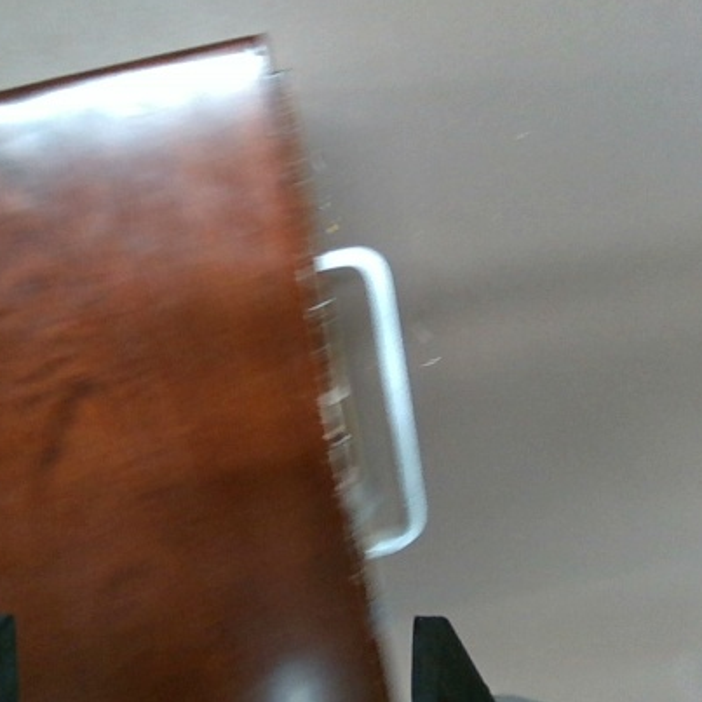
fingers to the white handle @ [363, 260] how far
Estimated at 35.5 cm.
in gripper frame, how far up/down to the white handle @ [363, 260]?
It's 11.7 cm up in the gripper's frame.
